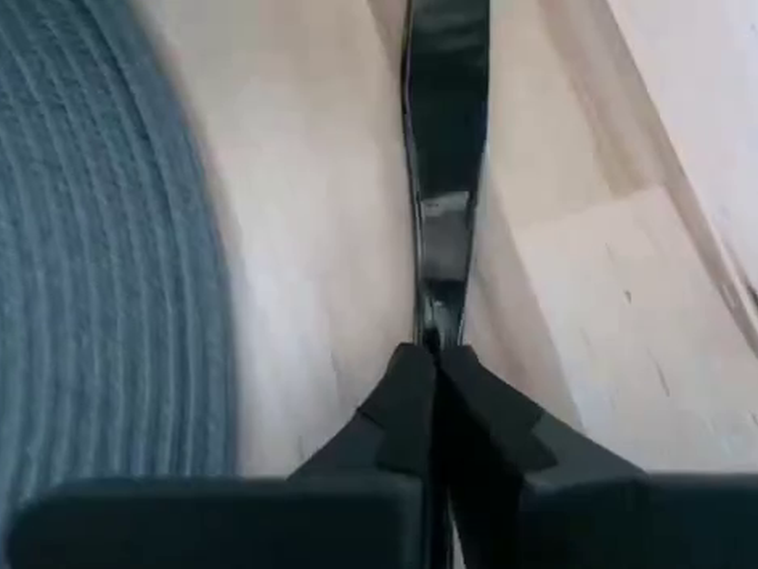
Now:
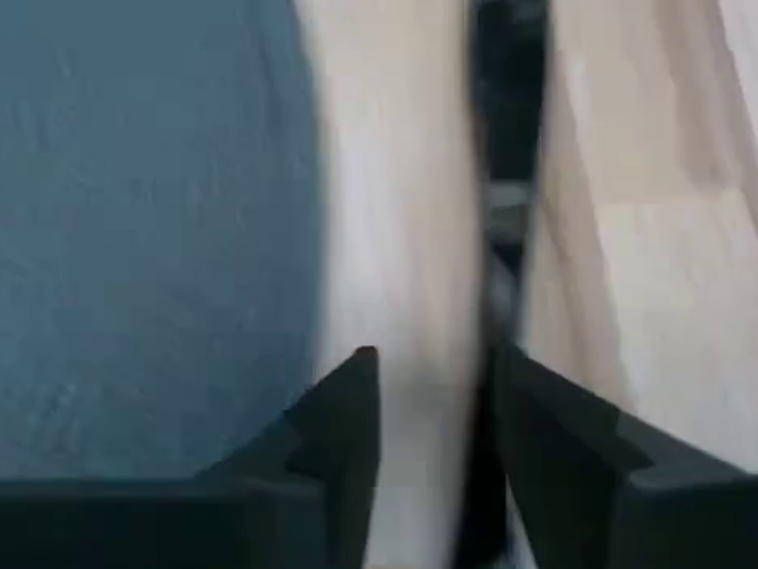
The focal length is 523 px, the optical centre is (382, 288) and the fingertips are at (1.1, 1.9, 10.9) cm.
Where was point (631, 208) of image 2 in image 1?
[551, 224]
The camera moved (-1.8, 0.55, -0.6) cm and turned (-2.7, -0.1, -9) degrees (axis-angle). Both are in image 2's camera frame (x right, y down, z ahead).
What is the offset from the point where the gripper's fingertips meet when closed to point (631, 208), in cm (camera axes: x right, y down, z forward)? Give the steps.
Same point in image 1: (551, 224)
Lens distortion: small
Corrected for the turn = (551, 224) rotated by (2.7, 0.1, 9) degrees = (563, 226)
Shift in x = 563 - 631 = -68 px
Pixels from centre = 563 - 382 = 181 px
Depth = (focal length · move right - pixels from centre · move ahead) / shift = (523 · (-1.8) - 181 · (-0.6)) / (-68) = (-941.4 - (-108.6)) / (-68) = -832.8 / (-68) = 12.2 cm
Right of the camera = (x - centre x) · depth / focal length = (631 - 382) · 12.2 / 523 = 5.8 cm
Down from the camera = (y - centre y) · depth / focal length = (208 - 288) · 12.2 / 523 = -1.9 cm
Offset = (right, down, depth) - fingertips = (5.8, -1.9, 12.2) - (1.1, 1.9, 10.9) = (4.7, -3.8, 1.3) cm
If I closed now, would that point be between the fingertips? no
